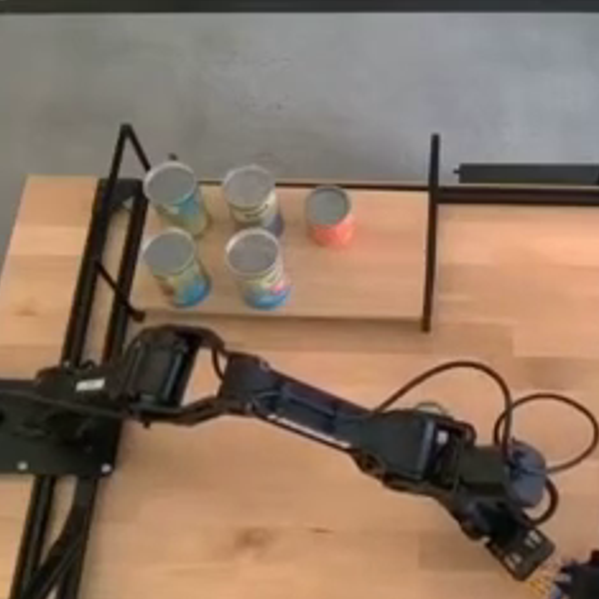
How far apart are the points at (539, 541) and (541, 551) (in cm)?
1.1
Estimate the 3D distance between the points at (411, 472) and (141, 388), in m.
0.262
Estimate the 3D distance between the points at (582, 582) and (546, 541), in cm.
6.5
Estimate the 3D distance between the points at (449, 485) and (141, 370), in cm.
31.4
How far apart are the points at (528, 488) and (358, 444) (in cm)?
17.7
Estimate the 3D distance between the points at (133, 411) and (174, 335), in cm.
7.8
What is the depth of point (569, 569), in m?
0.906
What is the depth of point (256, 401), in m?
0.718
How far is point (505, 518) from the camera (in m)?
0.903
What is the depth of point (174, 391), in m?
0.732
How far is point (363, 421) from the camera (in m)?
0.777
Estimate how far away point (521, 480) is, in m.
0.798
